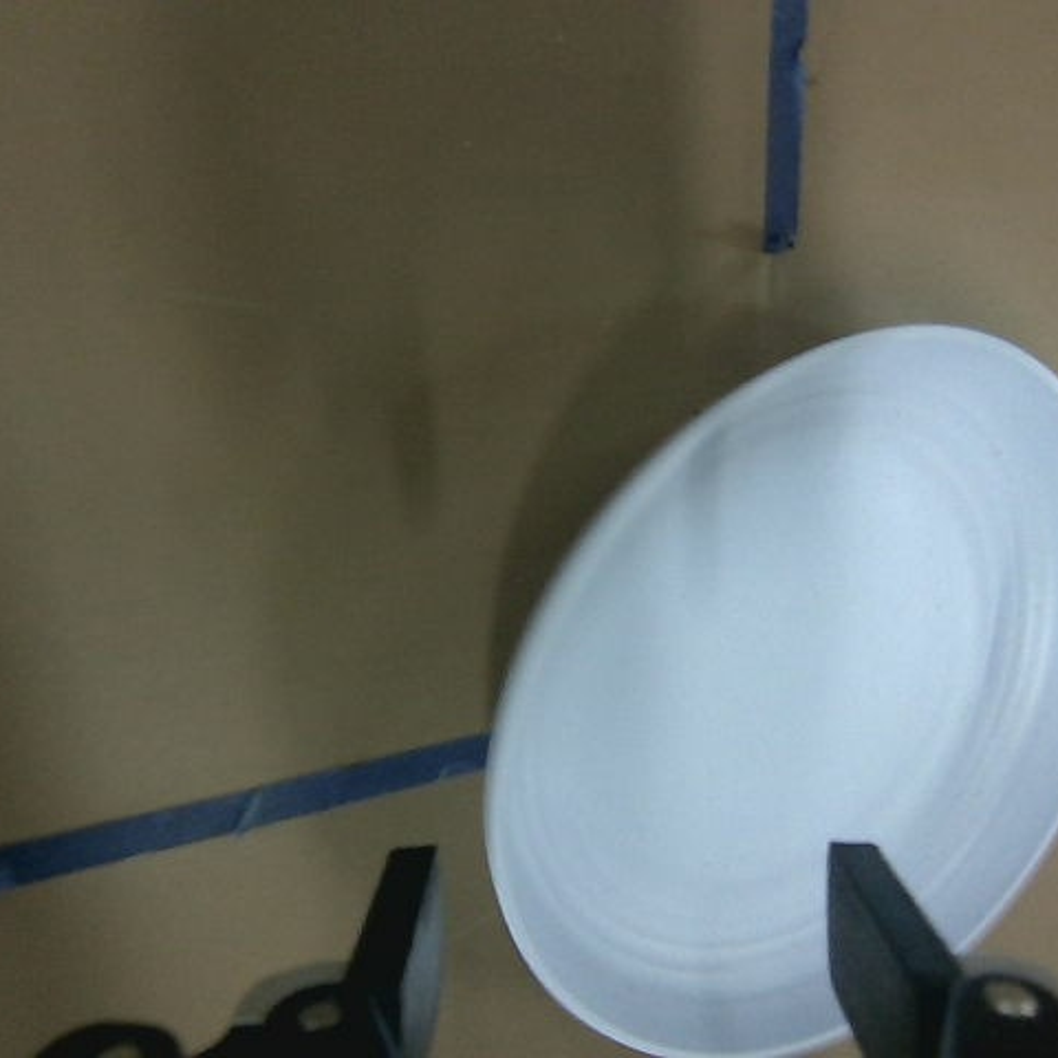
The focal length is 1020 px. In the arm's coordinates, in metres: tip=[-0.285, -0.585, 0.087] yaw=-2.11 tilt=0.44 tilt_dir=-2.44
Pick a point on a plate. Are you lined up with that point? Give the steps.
Plate: at (810, 682)
Where the gripper would land: (452, 697)
Error right in the picture ≈ 0.103 m
Error up in the picture ≈ -0.016 m
Picture right, in the arm's axes = (cos(yaw), sin(yaw)) = (cos(-2.11), sin(-2.11)) = (-0.513, -0.858)
Picture up, in the arm's axes = (-sin(yaw), cos(yaw)) = (0.858, -0.513)
Move = error right × picture right + error up × picture up = 0.103 × (-0.513, -0.858) + (-0.016) × (0.858, -0.513) = (-0.067, -0.080) m
Target = tip + move = (-0.285, -0.585) + (-0.067, -0.080) = (-0.352, -0.665) m
Distance to move = √((-0.067)² + (-0.080)²) = 0.104 m
Lined up (within 0.02 m)? 0.104 ≥ 0.02, so no
